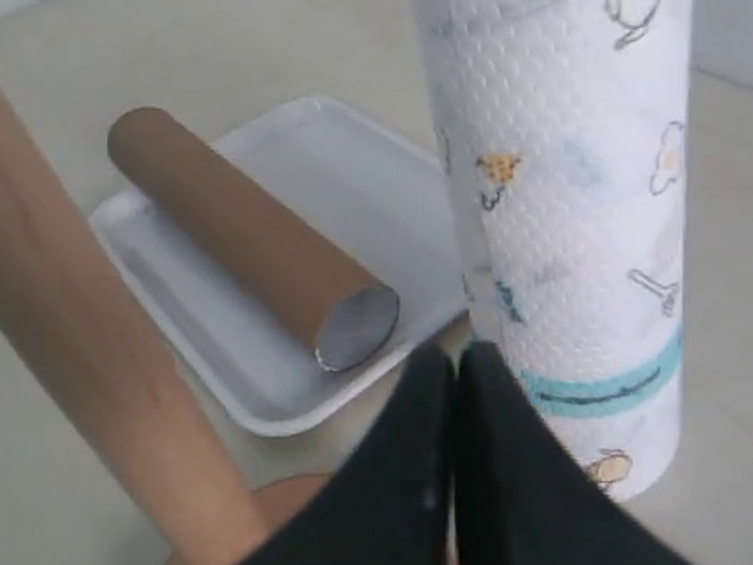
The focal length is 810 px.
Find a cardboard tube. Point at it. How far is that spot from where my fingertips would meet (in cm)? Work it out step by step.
Where the fingertips would meet: pixel (458, 403), depth ≈ 12.0 cm
Cardboard tube: pixel (317, 290), depth ≈ 39.9 cm
Ahead = object depth - fingertip depth = 39.9 - 12.0 = 27.9 cm
Right of the fingertips ≈ -7.1 cm
Down from the fingertips ≈ 1.9 cm
Straight-line distance = √(ahead² + right² + down²) = √(27.9² + (-7.1)² + 1.9²) = 28.9 cm
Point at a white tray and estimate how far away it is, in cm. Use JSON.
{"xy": [363, 186], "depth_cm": 53.8}
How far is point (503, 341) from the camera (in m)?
0.293
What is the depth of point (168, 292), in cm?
48.5
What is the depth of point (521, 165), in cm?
23.9
